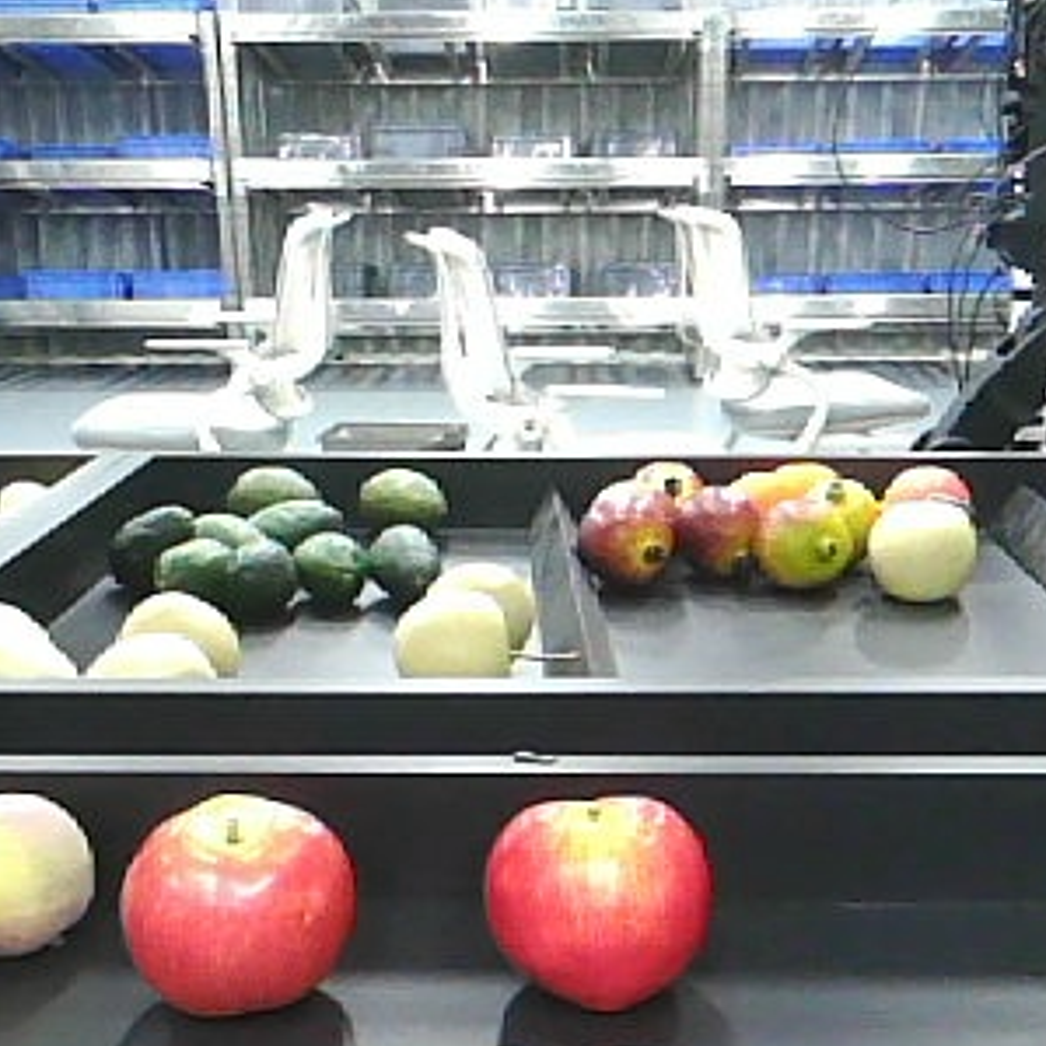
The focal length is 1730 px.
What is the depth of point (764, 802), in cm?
84.1
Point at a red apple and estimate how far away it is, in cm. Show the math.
Location: (243, 879)
Edge pixels: (120, 906), (355, 906)
Apparent size = 355 - 120 = 235 px
Actual size: about 9.7 cm
Depth = focal length * actual size / apparent size = 1730 * 9.7 / 235 = 71.4 cm
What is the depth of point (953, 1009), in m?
0.753
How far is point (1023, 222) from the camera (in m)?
2.337
